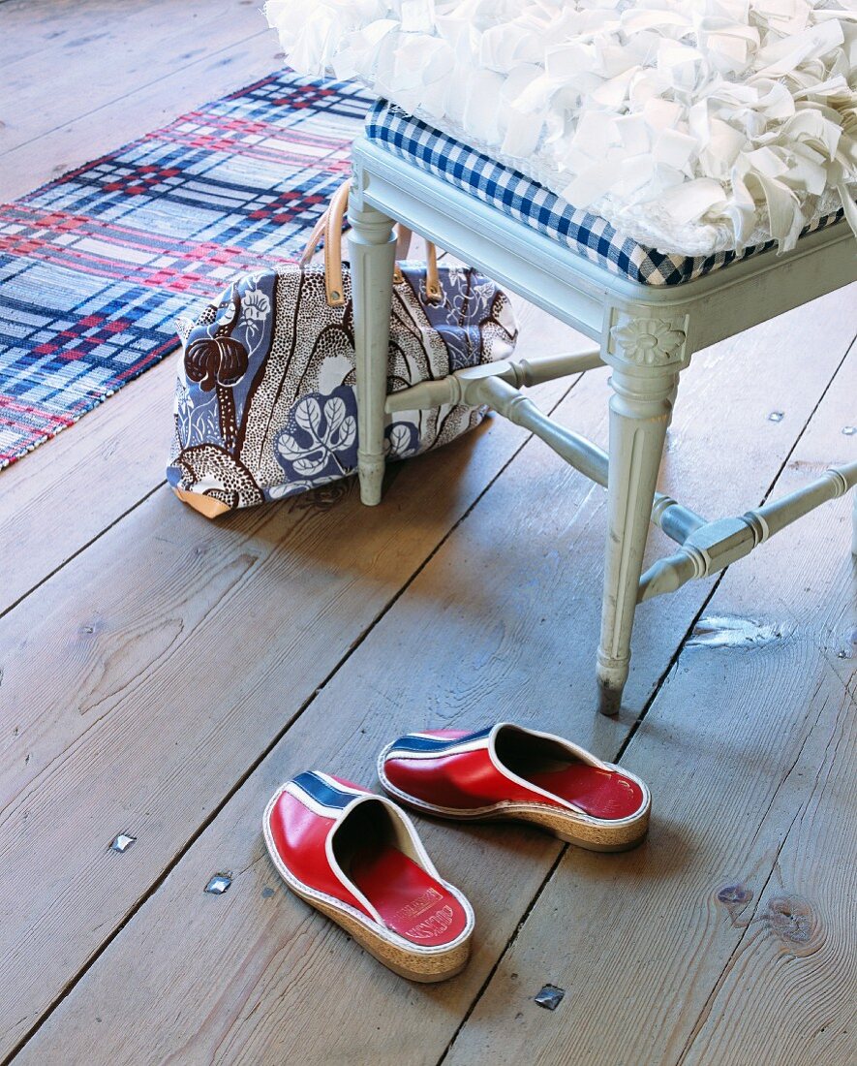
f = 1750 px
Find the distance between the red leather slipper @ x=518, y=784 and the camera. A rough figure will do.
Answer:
168 centimetres
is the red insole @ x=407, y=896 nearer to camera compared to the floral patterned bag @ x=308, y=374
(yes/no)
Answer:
yes
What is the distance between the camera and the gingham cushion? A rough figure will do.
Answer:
161 centimetres
